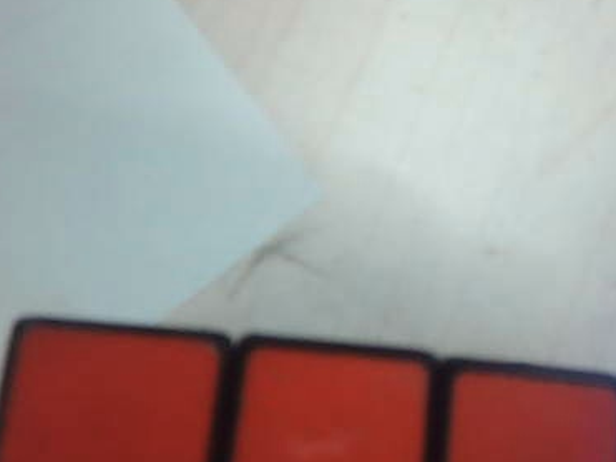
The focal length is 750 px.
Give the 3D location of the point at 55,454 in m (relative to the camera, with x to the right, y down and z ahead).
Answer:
(-0.020, 0.018, 0.065)

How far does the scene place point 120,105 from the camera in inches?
5.11

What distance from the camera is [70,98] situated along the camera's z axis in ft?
0.420

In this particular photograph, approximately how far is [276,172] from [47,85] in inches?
1.58

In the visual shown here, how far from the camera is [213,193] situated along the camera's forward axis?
13.1 cm

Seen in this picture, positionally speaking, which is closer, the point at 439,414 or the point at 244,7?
the point at 439,414

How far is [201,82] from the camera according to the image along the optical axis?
0.440ft

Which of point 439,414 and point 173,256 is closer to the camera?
point 439,414

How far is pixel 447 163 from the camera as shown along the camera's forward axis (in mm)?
143

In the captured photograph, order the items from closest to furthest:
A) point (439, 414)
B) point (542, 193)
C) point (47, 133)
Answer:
point (439, 414) < point (47, 133) < point (542, 193)

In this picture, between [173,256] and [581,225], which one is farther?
[581,225]

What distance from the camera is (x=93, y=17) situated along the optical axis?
131 mm

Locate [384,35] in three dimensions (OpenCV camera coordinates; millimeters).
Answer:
(15, -38, 145)

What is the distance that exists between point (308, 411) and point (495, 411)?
0.017m

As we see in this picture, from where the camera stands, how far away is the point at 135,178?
0.422 feet

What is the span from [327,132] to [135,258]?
1.60 inches

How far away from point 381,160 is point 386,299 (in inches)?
1.02

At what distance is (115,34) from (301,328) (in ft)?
0.197

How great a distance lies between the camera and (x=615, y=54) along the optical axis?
15.8cm

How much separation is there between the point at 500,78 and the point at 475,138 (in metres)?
0.015

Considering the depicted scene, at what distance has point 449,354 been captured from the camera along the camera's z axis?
0.449 feet

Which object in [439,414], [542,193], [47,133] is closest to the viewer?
[439,414]

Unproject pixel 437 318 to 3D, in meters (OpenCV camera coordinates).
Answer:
(0.024, 0.016, 0.138)
